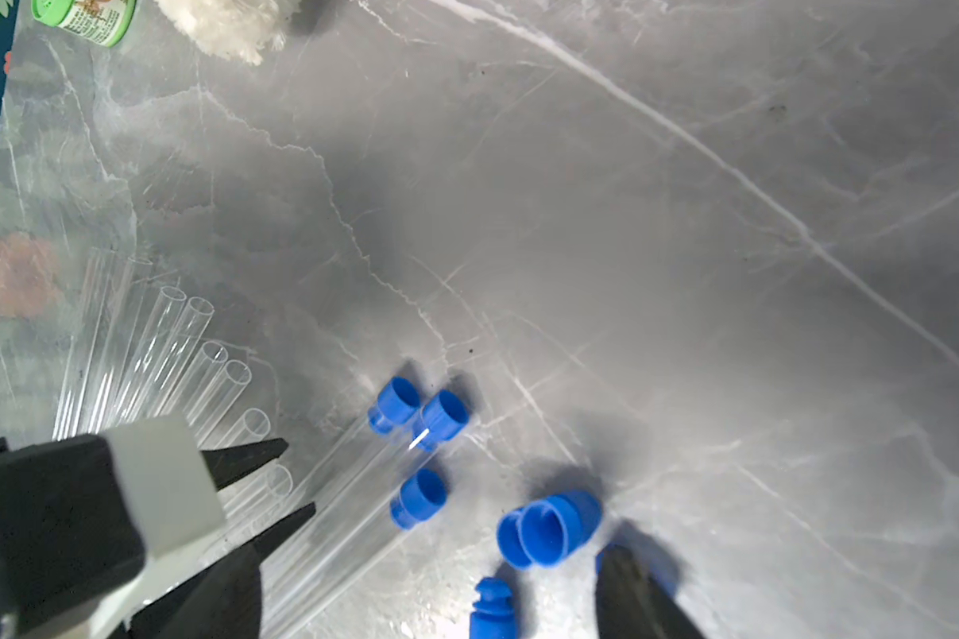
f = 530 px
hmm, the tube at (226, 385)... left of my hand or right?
Pretty sure it's left.
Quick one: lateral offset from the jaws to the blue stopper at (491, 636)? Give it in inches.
1.0 inches to the right or so.
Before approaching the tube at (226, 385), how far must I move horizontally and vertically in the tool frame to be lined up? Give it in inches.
You'd move 4.1 inches to the left and 3.8 inches down.
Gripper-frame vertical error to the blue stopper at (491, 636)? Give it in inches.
You'd move 3.5 inches down.
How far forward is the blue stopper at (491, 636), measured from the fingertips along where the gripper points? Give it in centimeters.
Something like 4.3 centimeters.
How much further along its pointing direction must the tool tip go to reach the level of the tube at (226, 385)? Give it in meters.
Approx. 0.176 meters.
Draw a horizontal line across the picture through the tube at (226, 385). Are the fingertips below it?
Yes.
